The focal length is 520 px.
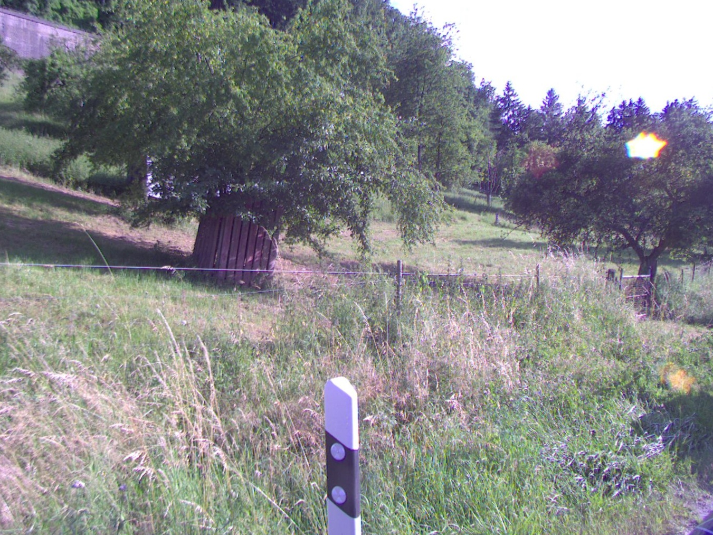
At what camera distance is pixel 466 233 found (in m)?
36.3

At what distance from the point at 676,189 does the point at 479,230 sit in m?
18.3

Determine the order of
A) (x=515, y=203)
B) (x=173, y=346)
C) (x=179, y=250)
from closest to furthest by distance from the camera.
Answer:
(x=173, y=346) → (x=179, y=250) → (x=515, y=203)

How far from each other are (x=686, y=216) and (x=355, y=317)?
16.8m

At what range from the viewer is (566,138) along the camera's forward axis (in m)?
20.2

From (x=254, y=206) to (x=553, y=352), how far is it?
242 inches

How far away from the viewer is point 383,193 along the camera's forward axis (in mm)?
11233

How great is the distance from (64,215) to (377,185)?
8.23 meters

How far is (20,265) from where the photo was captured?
715 centimetres

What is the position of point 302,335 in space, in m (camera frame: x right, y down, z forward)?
(-0.57, 0.68, 5.38)

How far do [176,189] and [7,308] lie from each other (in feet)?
12.2

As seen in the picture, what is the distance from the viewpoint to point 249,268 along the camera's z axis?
1068 centimetres

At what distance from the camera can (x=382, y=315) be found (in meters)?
6.32

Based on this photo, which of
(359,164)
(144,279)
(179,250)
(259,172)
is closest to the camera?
(144,279)

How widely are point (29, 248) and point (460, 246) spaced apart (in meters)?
24.8

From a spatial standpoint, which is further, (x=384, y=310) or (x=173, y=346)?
(x=384, y=310)

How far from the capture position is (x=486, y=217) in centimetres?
4920

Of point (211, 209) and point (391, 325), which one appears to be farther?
point (211, 209)

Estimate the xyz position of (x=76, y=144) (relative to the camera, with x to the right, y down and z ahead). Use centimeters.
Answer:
(-825, -350, 1460)

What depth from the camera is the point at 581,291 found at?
11.2m

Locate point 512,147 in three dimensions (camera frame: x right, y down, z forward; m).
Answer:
(20.86, -15.73, 74.38)

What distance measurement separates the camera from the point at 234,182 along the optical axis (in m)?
10.1
